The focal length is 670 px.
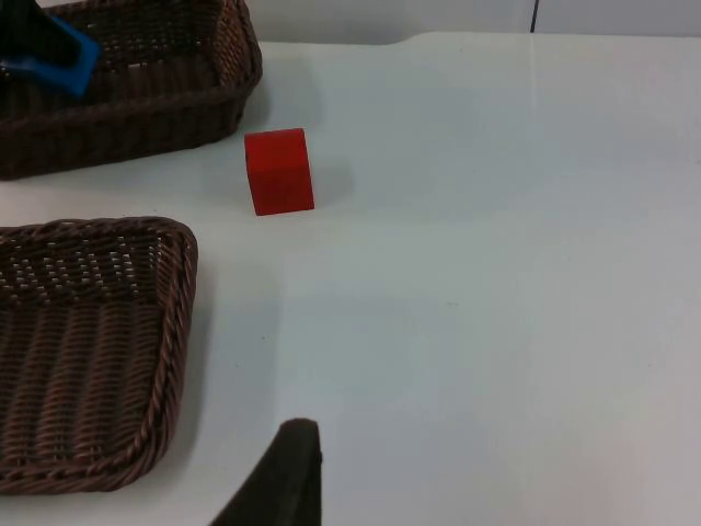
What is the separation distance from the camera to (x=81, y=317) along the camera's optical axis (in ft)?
1.58

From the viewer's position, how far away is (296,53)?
2.345 feet

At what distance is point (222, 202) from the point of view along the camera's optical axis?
571 mm

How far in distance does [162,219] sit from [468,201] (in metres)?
0.25

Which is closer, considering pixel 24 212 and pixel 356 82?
pixel 24 212

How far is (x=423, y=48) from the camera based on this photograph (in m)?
0.71

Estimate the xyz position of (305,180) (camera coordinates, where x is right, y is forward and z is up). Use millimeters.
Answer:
(-35, 535, 82)

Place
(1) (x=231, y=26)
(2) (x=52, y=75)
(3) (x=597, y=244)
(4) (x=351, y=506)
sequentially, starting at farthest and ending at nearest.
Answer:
(1) (x=231, y=26)
(2) (x=52, y=75)
(3) (x=597, y=244)
(4) (x=351, y=506)

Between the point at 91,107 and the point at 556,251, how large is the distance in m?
0.39

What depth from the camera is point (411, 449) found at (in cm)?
41.5

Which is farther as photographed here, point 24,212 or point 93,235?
point 24,212

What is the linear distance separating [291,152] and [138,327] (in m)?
0.18

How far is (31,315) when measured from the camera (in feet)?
1.60

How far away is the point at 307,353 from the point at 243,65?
0.924ft

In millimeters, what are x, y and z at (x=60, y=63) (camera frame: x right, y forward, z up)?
(-238, 557, 181)

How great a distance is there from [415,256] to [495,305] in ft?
0.24

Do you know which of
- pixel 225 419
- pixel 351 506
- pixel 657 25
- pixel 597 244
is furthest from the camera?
pixel 657 25

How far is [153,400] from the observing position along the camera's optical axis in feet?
1.25

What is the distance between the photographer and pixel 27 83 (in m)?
0.67

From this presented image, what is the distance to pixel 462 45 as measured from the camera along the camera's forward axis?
0.71 m

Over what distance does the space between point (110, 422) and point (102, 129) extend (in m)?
0.26

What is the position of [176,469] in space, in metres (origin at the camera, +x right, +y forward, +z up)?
(-0.106, 0.415, -0.116)

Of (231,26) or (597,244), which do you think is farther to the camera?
(231,26)
